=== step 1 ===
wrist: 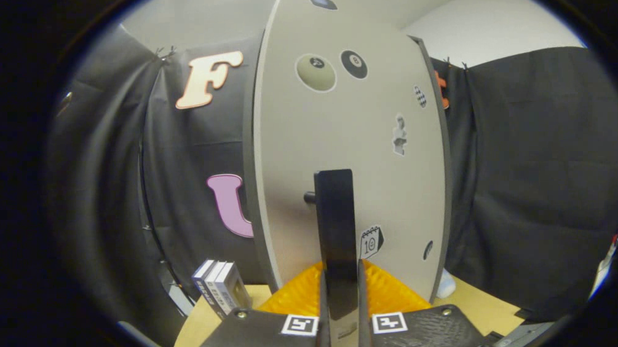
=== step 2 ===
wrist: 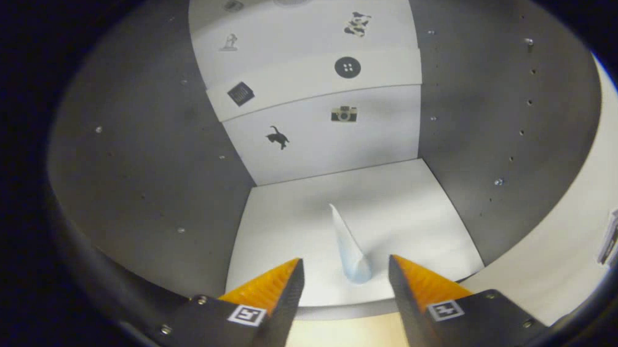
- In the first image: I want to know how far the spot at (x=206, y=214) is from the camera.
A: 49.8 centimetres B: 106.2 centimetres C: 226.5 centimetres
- A: 49.8 centimetres
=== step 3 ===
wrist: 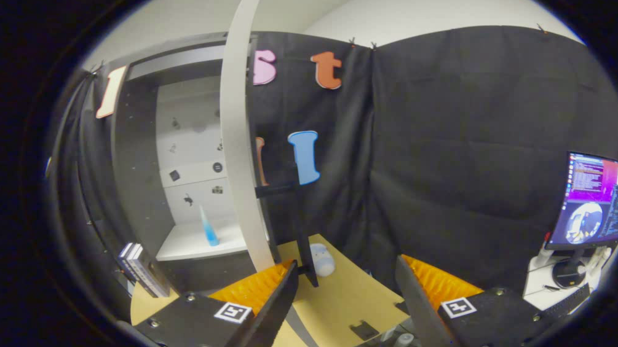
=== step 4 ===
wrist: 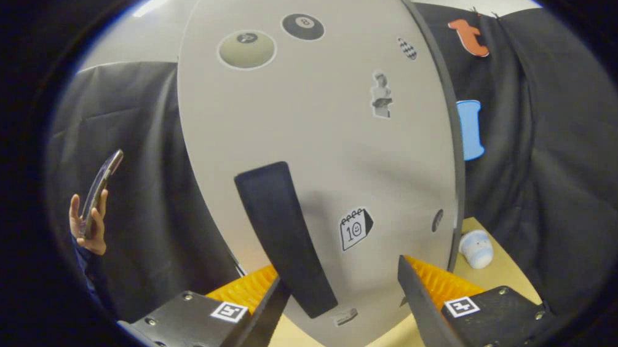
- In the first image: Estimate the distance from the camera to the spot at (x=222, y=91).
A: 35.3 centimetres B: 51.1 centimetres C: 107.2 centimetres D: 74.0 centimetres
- B: 51.1 centimetres
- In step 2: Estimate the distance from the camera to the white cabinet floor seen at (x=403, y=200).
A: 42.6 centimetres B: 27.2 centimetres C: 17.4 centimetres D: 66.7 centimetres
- B: 27.2 centimetres
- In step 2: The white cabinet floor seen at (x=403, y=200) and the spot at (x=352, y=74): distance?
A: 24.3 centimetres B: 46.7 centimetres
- A: 24.3 centimetres
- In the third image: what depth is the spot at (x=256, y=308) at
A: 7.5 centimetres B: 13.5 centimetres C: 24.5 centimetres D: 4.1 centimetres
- A: 7.5 centimetres
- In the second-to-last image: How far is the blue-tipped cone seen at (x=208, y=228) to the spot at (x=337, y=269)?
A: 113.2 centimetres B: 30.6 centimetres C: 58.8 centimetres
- C: 58.8 centimetres
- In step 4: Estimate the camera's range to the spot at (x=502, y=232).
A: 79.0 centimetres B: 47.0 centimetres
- A: 79.0 centimetres
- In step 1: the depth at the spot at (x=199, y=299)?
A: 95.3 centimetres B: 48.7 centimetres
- B: 48.7 centimetres
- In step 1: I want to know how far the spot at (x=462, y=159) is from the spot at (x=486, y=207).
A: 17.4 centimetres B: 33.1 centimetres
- B: 33.1 centimetres
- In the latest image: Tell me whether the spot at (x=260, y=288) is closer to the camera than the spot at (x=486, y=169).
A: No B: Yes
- B: Yes
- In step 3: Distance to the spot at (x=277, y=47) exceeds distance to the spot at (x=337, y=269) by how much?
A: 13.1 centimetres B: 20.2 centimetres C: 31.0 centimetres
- A: 13.1 centimetres
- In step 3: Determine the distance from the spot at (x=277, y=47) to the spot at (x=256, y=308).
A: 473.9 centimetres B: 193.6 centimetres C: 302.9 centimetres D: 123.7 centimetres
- D: 123.7 centimetres
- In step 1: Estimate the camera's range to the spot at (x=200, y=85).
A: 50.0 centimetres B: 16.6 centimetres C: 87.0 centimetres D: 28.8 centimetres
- A: 50.0 centimetres
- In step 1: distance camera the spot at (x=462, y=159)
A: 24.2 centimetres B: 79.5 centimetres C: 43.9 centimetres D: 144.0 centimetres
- B: 79.5 centimetres
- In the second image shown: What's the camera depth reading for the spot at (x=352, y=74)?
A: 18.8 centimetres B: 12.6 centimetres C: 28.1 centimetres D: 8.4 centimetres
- C: 28.1 centimetres
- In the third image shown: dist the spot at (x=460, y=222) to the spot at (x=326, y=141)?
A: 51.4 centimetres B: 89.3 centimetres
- B: 89.3 centimetres
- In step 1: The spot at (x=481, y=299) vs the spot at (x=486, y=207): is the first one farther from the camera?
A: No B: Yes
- A: No
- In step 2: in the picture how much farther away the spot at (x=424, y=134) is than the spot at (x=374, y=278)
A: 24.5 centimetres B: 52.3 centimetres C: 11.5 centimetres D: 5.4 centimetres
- C: 11.5 centimetres
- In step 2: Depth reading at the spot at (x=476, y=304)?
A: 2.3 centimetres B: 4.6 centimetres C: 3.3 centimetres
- B: 4.6 centimetres
